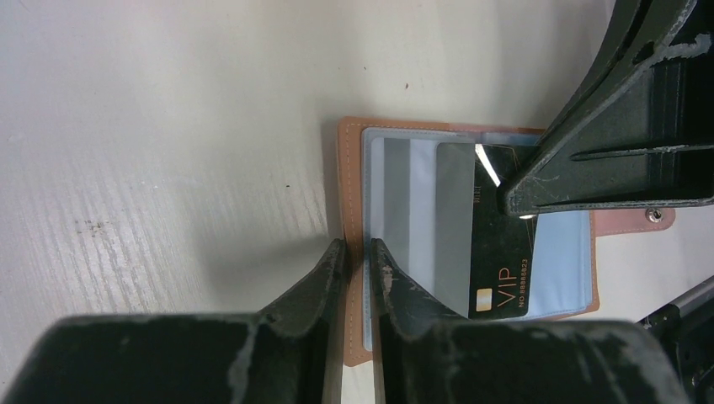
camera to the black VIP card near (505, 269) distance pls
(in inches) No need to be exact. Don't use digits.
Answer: seven inches
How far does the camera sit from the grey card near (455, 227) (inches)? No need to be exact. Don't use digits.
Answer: six inches
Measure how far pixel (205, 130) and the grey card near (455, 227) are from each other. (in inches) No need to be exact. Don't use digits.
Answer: four inches
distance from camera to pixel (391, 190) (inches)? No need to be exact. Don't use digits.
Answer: six inches
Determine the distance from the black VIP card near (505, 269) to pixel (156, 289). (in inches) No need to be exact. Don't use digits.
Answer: six inches
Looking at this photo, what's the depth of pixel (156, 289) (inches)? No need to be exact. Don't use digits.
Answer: five inches
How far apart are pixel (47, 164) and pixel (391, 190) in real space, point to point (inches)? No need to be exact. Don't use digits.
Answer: five inches
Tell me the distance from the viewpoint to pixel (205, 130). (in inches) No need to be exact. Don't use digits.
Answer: five inches
